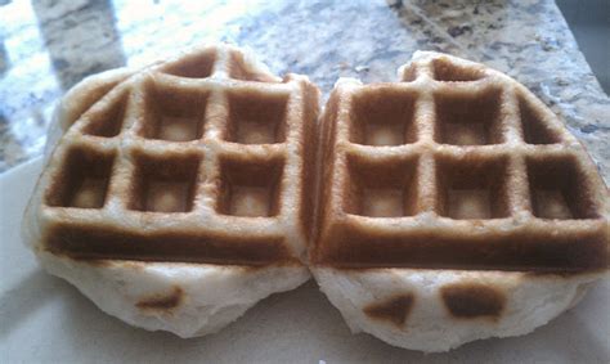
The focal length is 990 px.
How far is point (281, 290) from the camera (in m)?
0.301
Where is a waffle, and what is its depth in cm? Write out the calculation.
Location: (182, 179)
Edge pixels: (25, 230), (313, 138)
Span in the image = sqrt((313 - 25)**2 + (230 - 138)**2) = 302 px
True span ~ 9.5 cm
Depth = focal length * true span / span in the image = 990 * 9.5 / 302 = 31.1 cm
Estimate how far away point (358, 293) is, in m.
0.289
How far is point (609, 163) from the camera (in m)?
0.345
